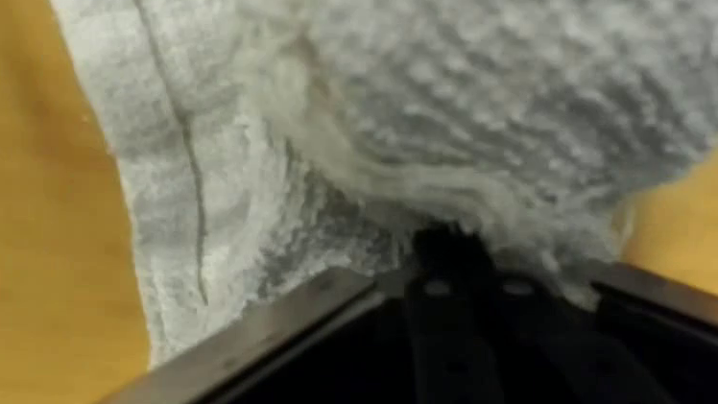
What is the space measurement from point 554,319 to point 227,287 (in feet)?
0.230

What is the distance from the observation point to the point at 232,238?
0.510ft

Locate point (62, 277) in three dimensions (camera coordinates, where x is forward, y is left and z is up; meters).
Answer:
(0.157, 0.067, -0.017)

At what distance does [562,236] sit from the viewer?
0.133 meters

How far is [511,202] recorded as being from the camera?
131mm

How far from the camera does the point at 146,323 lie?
16.8 centimetres

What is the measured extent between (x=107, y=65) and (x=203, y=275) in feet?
0.172

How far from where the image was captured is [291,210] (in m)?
0.146

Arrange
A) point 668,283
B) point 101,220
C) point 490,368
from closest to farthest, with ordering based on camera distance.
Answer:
point 490,368 < point 668,283 < point 101,220

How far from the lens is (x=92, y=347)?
16.8 centimetres

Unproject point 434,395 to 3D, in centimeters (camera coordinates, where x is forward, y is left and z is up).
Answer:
(9.6, -1.0, -2.6)

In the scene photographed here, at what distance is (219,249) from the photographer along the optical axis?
157 mm

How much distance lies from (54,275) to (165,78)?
0.181ft

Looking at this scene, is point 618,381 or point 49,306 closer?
point 618,381

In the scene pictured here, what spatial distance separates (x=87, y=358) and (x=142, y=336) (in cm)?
1.4

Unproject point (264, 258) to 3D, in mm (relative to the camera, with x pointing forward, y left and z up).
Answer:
(151, 20, -12)

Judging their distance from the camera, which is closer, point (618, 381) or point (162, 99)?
point (618, 381)

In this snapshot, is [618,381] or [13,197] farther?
[13,197]

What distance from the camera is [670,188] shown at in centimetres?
19.1

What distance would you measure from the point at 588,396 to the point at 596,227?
1.77 inches

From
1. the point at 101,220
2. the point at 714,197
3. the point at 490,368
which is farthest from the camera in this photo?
the point at 714,197

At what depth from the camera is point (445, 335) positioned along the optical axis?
109mm
